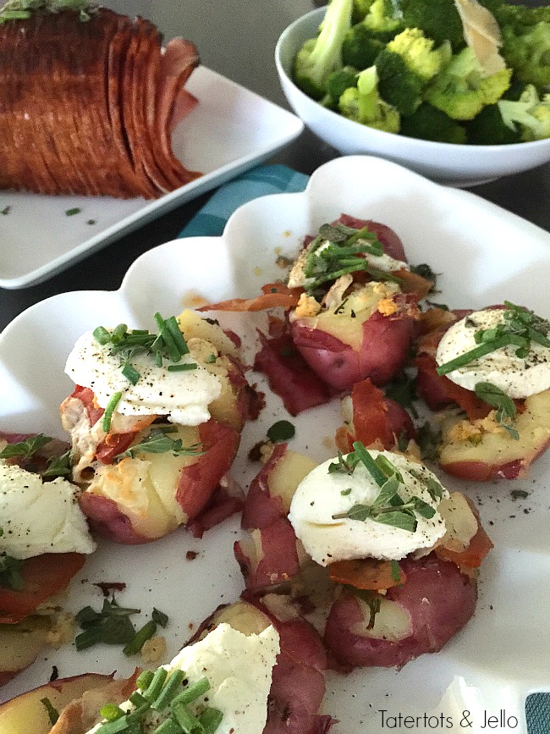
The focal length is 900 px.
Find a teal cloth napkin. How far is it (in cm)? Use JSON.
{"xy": [243, 195], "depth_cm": 40.7}
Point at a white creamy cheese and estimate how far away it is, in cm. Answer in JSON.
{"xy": [358, 532], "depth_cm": 27.5}
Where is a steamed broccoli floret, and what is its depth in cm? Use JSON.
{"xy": [409, 68], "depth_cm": 38.8}
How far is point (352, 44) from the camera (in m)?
0.406
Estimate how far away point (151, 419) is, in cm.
29.6
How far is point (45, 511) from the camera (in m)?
0.284
